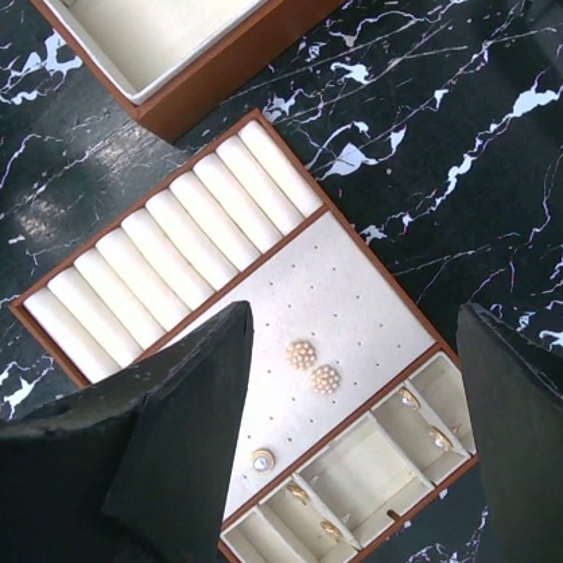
Lateral offset direction of the brown wooden cream-lined box at column 334, row 468 relative to the TCP: left or right?
=> Easy: left.
What's the approach distance from the fingertips to the brown wooden cream-lined box at column 334, row 468?
=> Looks like 0.9 centimetres.
